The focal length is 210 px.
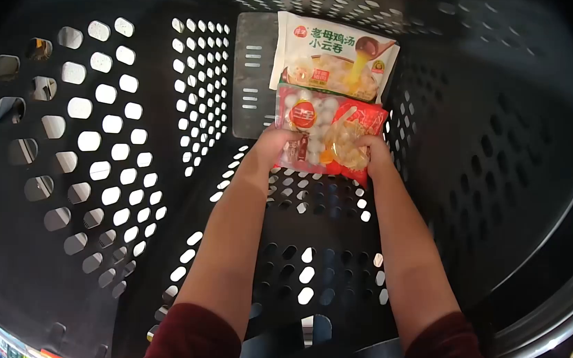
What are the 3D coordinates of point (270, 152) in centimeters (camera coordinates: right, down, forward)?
(-2.6, -4.2, 33.6)

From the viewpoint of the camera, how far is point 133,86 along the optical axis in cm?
15.9

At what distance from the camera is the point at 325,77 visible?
0.354 m

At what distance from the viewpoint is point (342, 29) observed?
30.2 cm

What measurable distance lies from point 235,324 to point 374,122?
15.28 inches

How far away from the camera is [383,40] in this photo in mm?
307

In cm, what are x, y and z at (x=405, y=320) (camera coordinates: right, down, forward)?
(13.6, 15.7, 17.3)

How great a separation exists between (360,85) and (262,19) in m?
0.235

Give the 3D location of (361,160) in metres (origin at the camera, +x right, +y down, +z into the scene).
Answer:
(0.146, -0.038, 0.400)

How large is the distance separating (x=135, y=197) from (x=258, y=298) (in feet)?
0.636

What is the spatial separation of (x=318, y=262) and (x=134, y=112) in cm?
30.2

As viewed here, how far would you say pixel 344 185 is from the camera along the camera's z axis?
0.426m

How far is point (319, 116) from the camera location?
1.320ft

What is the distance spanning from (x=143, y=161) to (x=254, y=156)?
0.163 m

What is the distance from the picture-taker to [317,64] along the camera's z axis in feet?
1.119

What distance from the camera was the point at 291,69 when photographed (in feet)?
1.167

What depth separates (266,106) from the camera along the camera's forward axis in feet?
1.526

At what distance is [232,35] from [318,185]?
0.352m
